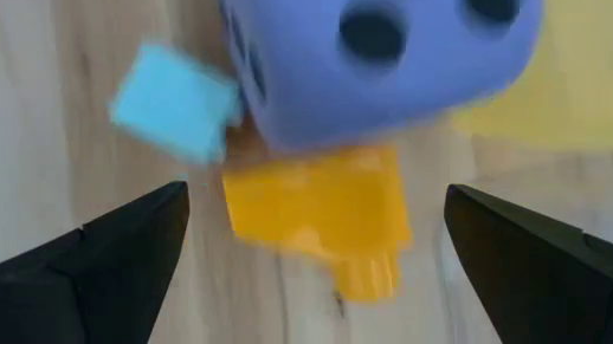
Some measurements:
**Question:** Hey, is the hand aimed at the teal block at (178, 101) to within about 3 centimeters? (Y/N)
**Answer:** N

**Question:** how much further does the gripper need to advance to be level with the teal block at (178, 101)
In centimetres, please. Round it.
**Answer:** ~4 centimeters

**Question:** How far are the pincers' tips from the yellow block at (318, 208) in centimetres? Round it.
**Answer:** ~3 centimeters

